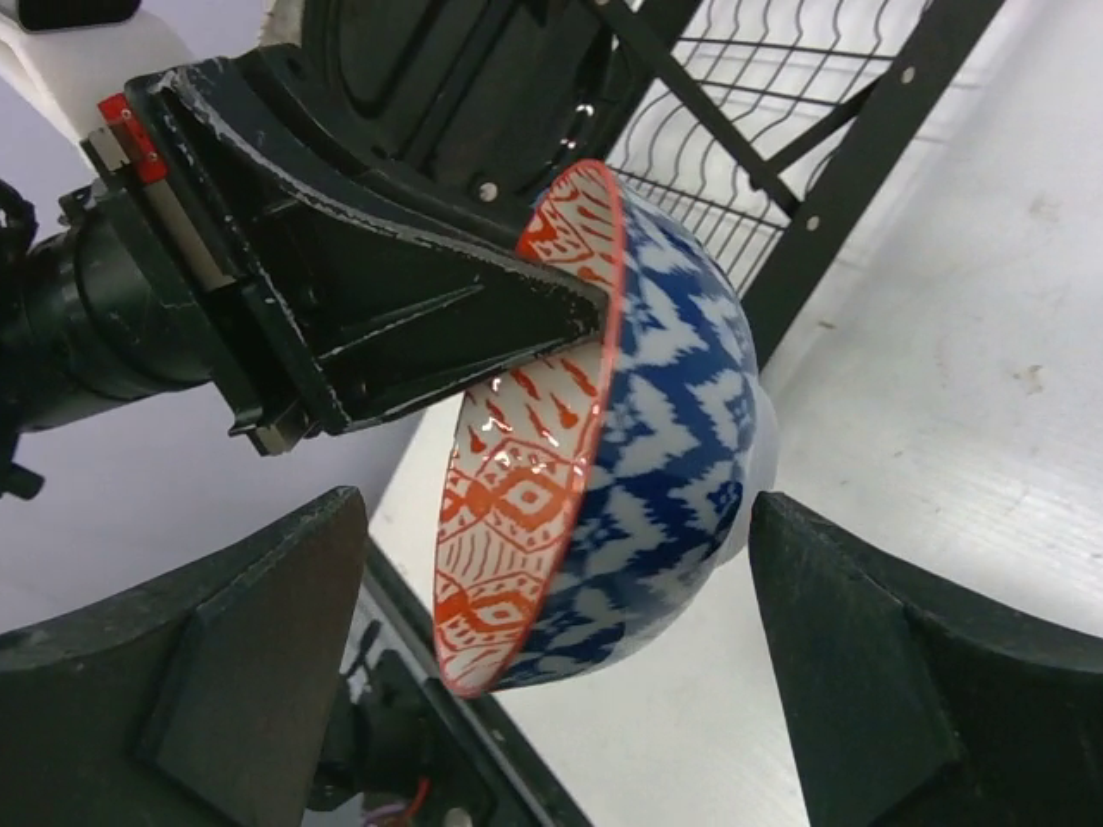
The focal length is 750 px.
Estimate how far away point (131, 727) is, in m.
0.070
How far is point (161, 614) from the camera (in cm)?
8.2
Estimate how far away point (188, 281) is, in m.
0.187
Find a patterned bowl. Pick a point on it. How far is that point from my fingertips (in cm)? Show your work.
Where the fingertips would meet: at (556, 504), depth: about 14.9 cm
Patterned bowl: at (610, 469), depth: about 11.5 cm
Forward = object depth - fingertip depth = 11.5 - 14.9 = -3.4 cm
Right of the fingertips: about 0.9 cm
Down from the fingertips: about -0.9 cm
Total distance = sqrt(forward^2 + right^2 + down^2) = sqrt((-3.4)^2 + 0.9^2 + (-0.9)^2) = 3.6 cm
